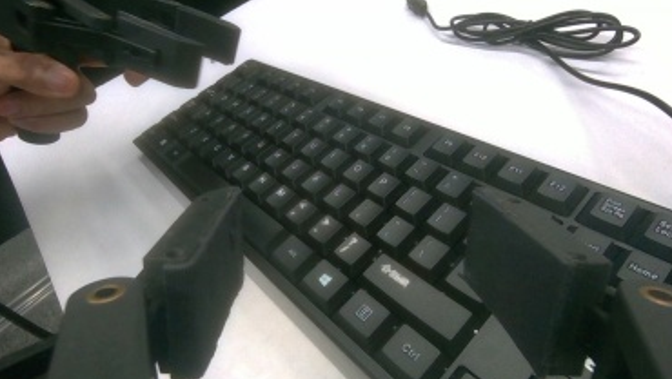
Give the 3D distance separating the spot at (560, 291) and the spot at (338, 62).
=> About 30.4cm
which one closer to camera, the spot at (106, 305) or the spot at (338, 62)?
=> The spot at (106, 305)
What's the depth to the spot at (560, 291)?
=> About 6.8cm
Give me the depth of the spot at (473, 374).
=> About 13.6cm
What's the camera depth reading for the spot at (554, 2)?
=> About 32.8cm
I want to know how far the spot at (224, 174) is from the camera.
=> About 24.8cm
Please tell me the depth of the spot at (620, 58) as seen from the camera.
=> About 25.9cm
